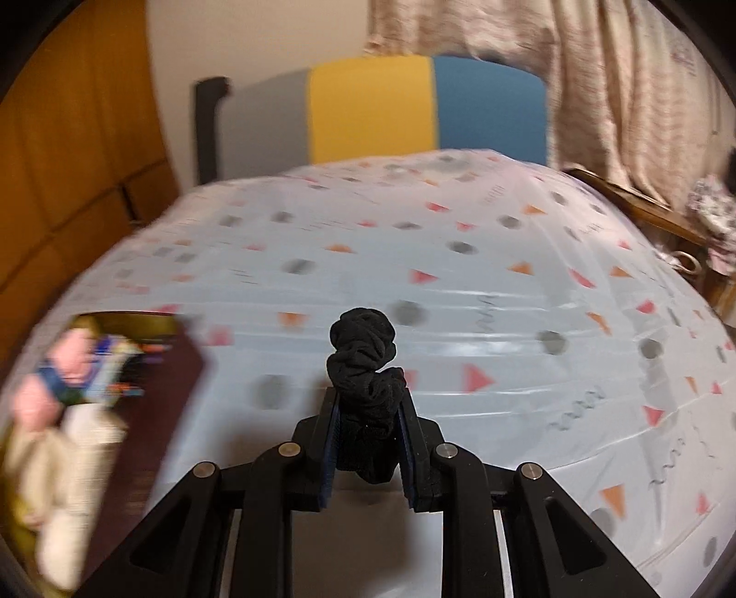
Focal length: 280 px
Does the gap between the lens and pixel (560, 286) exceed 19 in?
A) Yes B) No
B)

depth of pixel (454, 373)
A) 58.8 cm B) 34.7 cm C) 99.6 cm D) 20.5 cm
D)

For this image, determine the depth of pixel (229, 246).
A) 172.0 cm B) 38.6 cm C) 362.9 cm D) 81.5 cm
B)

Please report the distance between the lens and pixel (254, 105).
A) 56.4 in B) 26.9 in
B)

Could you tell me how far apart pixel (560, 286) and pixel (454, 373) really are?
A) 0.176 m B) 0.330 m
A)

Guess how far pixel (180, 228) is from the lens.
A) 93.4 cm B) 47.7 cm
B)

